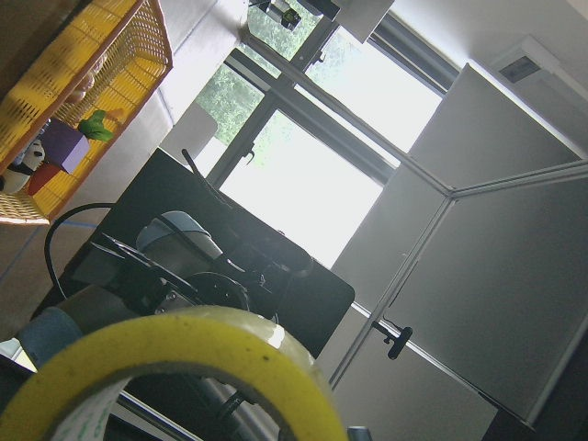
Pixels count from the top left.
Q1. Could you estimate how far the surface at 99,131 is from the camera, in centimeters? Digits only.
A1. 77.2

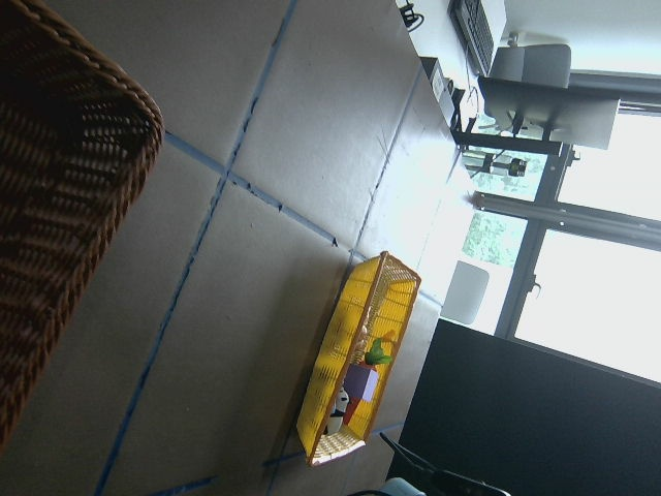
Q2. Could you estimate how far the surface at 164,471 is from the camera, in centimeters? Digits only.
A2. 58.1

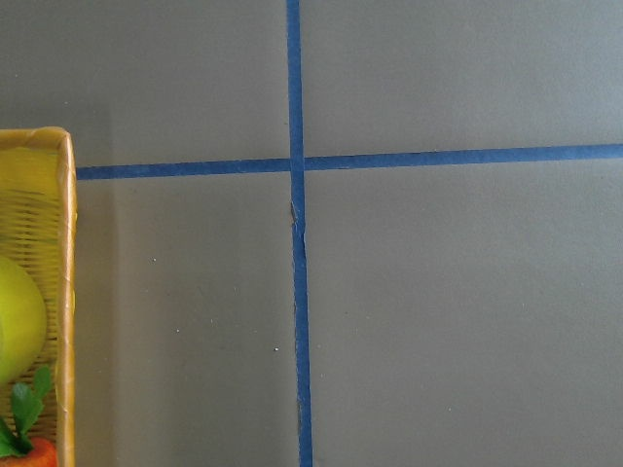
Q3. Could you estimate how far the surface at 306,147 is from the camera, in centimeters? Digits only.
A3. 34.3

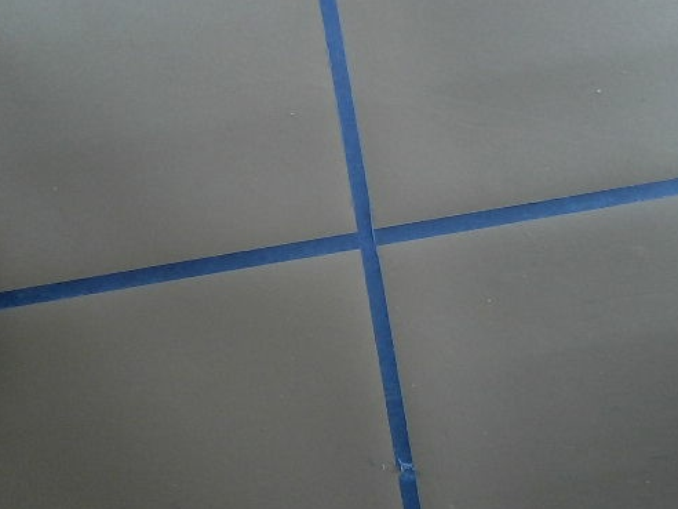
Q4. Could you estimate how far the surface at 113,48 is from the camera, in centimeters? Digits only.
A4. 37.8

